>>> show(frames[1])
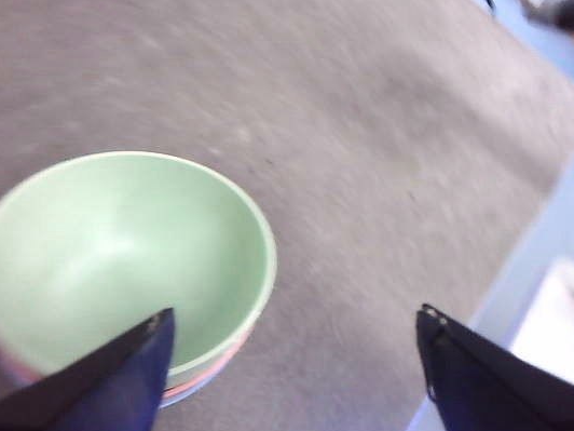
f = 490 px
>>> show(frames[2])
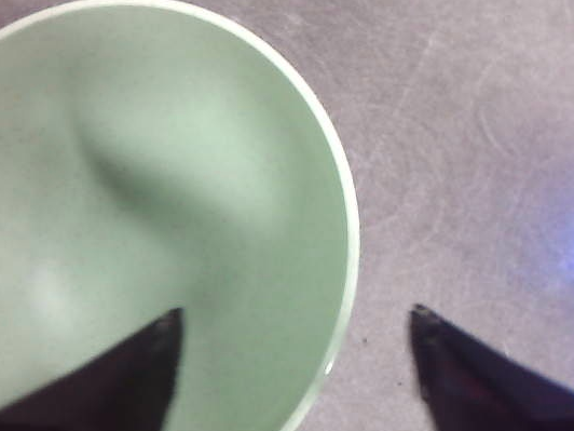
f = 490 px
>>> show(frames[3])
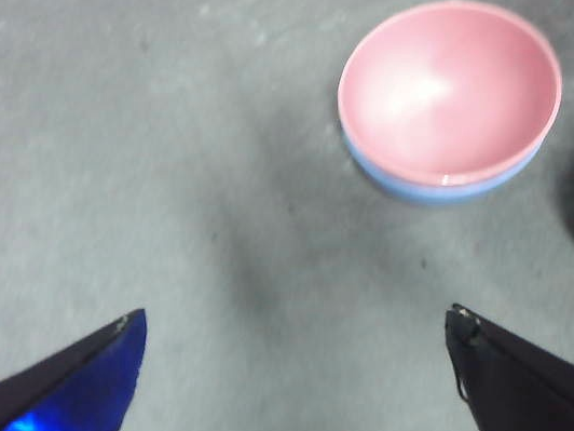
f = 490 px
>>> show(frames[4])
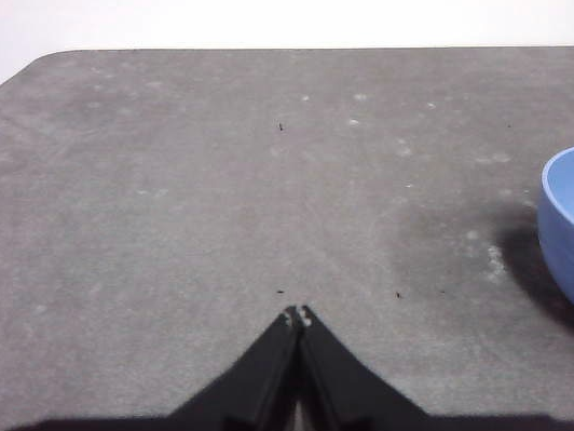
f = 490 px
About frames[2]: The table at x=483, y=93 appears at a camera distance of 26 centimeters.
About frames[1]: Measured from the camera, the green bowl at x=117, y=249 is 34 centimeters away.
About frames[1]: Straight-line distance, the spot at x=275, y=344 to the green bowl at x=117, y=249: 14 centimeters.
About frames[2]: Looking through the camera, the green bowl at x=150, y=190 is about 22 centimeters away.
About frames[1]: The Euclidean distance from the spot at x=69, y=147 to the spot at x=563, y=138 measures 65 centimeters.
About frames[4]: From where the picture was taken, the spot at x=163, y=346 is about 27 centimeters away.
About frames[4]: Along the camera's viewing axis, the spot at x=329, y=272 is 32 centimeters out.
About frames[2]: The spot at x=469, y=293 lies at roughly 25 centimeters from the camera.
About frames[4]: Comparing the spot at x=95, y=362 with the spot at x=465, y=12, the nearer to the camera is the spot at x=95, y=362.
